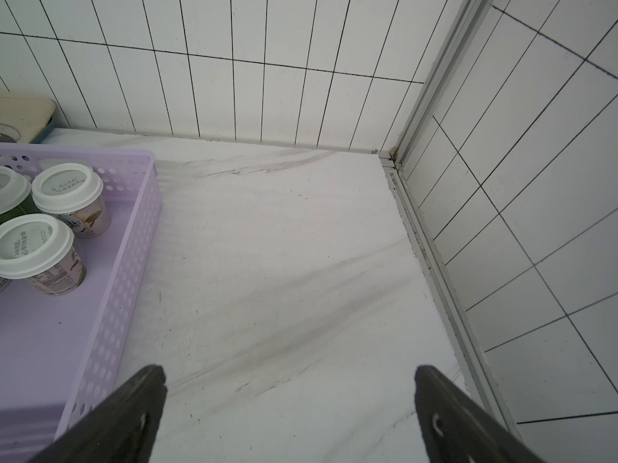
Question: What is the depth value of the spot at (192, 167) (centimetres)? Digits only.
Answer: 46.8

Question: So is the spot at (526, 221) further from the camera than 15 centimeters, would you say? Yes or no?
Answer: Yes.

Question: What's the z-distance of the basket at (121, 260) from the camera (centimetres)? Digits only.
Answer: 25.5

Question: Which object, the spot at (517, 274) or the spot at (92, 89), has more distance to the camera?
Answer: spot at (92, 89)

Question: At what distance from the camera does the spot at (241, 219) appear (centimetres)? Digits only.
Answer: 41.6

